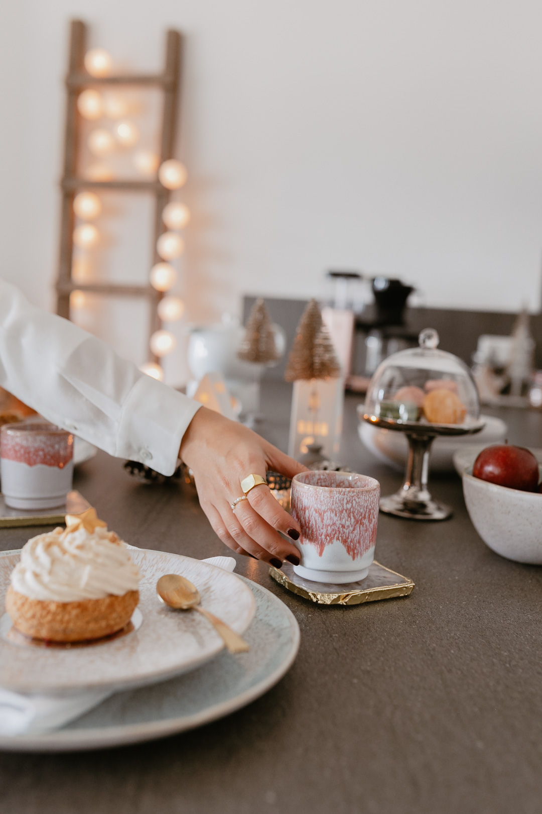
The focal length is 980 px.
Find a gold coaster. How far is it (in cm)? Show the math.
Pixel: (347, 591)
Edges: (269, 573), (412, 588)
Apparent span = √((412 - 269)² + (588 - 573)²) = 144 px
True span ≈ 12.5 cm
Depth = focal length · true span / apparent span = 980 · 12.5 / 144 = 85.1 cm
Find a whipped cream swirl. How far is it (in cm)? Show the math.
Pixel: (75, 567)
Edges: (13, 570), (133, 563)
Apparent span = √((133 - 13)² + (570 - 563)²) = 120 px
True span ≈ 8.9 cm
Depth = focal length · true span / apparent span = 980 · 8.9 / 120 = 72.7 cm
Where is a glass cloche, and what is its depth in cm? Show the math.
Pixel: (422, 414)
Edges: (413, 518), (428, 328)
Apparent span = √((428 - 413)² + (518 - 328)²) = 191 px
True span ≈ 21.7 cm
Depth = focal length · true span / apparent span = 980 · 21.7 / 191 = 111.3 cm
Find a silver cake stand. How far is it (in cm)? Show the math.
Pixel: (418, 467)
Edges: (411, 519), (424, 423)
Apparent span = √((424 - 411)² + (519 - 423)²) = 97 px
True span ≈ 11.1 cm
Depth = focal length · true span / apparent span = 980 · 11.1 / 97 = 112.1 cm
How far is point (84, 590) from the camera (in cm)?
71.5
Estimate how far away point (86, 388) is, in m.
0.957
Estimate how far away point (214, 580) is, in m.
0.779
